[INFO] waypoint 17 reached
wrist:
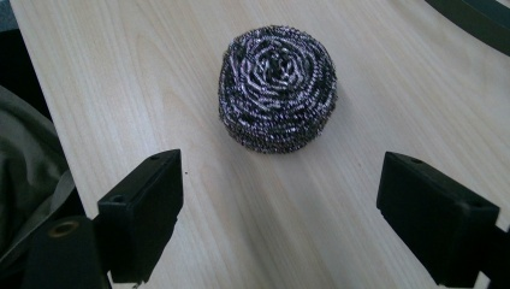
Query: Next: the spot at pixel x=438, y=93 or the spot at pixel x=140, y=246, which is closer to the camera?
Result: the spot at pixel x=140, y=246
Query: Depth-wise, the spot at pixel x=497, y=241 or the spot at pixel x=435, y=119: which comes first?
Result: the spot at pixel x=497, y=241
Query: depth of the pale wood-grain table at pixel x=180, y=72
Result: 161 mm
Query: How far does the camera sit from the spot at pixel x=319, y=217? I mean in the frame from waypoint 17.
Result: 143 mm
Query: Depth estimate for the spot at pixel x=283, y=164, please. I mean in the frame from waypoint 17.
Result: 149 mm
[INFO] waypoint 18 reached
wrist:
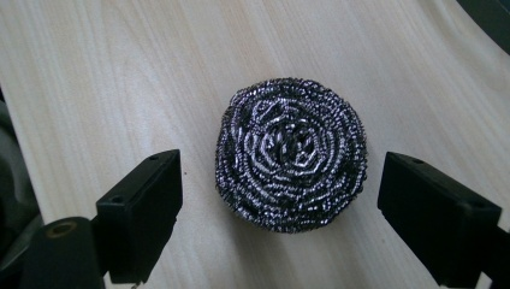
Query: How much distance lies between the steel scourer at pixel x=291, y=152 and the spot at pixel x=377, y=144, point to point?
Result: 59 mm
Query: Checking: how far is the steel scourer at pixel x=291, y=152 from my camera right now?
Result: 92 mm
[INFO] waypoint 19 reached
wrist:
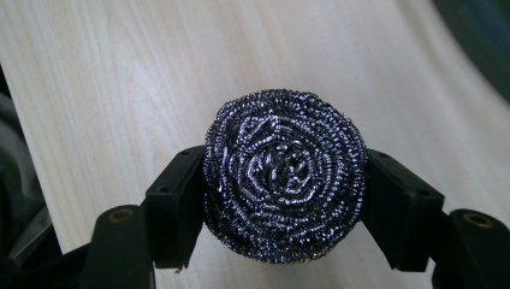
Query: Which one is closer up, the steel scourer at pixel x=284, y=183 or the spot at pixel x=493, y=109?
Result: the steel scourer at pixel x=284, y=183
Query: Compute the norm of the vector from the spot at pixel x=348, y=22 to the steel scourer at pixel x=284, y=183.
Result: 113 mm
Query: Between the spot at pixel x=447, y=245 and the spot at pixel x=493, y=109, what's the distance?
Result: 113 mm
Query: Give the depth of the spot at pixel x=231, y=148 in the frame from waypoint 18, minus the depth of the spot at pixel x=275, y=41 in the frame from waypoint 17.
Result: -28 mm
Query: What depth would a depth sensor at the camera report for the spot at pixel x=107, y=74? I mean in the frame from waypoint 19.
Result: 147 mm
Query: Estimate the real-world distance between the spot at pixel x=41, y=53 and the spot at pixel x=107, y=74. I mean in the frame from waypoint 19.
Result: 42 mm
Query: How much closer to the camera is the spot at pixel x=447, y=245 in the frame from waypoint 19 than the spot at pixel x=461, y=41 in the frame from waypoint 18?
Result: 68 mm
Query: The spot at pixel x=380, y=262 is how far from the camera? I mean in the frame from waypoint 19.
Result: 133 mm
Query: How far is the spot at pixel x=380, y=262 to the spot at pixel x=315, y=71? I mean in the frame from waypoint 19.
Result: 105 mm
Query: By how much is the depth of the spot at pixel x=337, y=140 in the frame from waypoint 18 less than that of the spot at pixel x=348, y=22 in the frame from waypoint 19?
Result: 48 mm
